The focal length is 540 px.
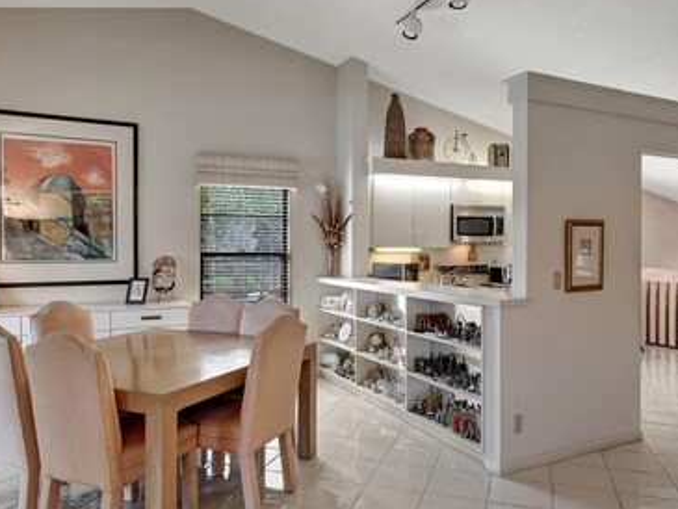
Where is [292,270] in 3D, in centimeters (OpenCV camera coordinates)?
(-44, 15, 526)

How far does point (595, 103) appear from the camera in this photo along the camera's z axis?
10.7 feet

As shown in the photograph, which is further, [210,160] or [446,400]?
[210,160]

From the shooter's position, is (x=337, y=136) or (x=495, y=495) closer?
(x=495, y=495)

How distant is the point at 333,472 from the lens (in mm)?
3104

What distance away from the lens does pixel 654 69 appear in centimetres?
386

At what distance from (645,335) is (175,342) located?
241 inches

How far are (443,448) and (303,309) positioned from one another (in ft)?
7.27

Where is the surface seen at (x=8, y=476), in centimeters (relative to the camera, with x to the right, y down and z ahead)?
(-183, 123, 311)

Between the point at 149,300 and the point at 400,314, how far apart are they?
214 centimetres

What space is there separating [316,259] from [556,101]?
283 cm

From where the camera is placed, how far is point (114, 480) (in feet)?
7.21

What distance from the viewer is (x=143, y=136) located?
4.73m

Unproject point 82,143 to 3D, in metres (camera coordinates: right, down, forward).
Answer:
(-2.06, -0.89, 4.50)

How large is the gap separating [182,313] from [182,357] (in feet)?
5.55

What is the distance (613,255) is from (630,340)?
58 centimetres

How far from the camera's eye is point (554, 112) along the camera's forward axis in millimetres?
3147

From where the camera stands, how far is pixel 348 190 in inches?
206

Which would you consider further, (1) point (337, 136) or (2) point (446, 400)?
(1) point (337, 136)

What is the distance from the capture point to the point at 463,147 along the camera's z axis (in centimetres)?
610

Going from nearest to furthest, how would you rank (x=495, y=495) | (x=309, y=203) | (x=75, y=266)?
1. (x=495, y=495)
2. (x=75, y=266)
3. (x=309, y=203)

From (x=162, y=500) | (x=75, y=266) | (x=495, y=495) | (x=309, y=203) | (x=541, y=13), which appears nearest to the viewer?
(x=162, y=500)

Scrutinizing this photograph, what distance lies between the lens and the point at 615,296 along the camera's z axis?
133 inches
